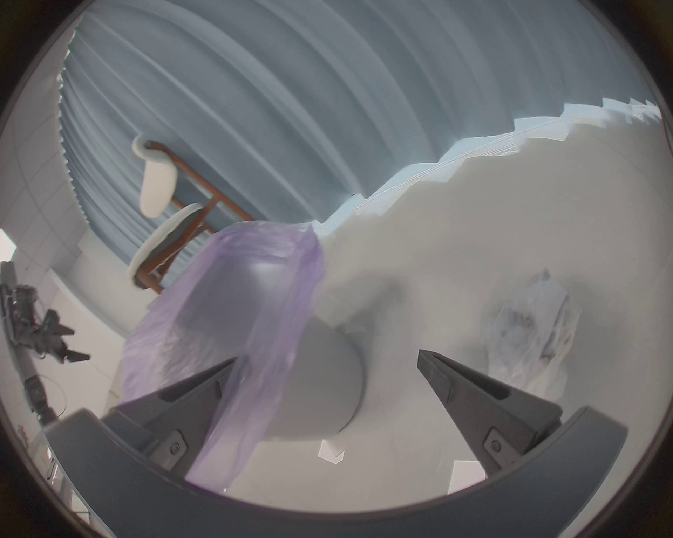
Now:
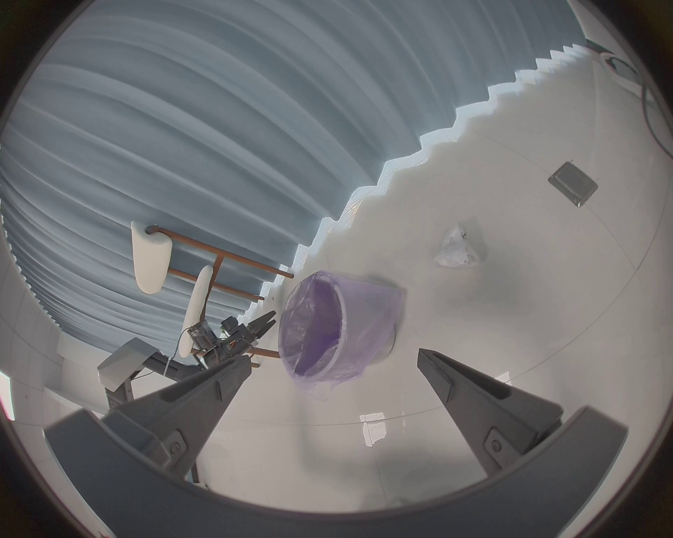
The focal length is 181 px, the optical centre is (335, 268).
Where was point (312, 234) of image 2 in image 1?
[331, 209]
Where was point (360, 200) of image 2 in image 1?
[410, 182]
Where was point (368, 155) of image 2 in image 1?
[437, 120]
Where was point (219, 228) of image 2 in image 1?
[224, 165]
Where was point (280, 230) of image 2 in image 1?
[289, 188]
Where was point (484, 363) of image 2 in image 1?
out of view
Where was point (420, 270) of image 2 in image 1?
[465, 318]
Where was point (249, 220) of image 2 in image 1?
[263, 168]
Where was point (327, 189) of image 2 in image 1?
[365, 150]
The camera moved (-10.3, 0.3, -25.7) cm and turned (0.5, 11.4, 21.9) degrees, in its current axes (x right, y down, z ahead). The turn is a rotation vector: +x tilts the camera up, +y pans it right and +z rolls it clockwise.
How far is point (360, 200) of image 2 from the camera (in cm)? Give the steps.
Same point in image 1: (410, 182)
Lens distortion: too large to triangulate
Depth ≈ 79.4 cm
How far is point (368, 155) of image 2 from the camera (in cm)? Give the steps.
Same point in image 1: (437, 120)
Lens distortion: too large to triangulate
Depth ≈ 63.2 cm
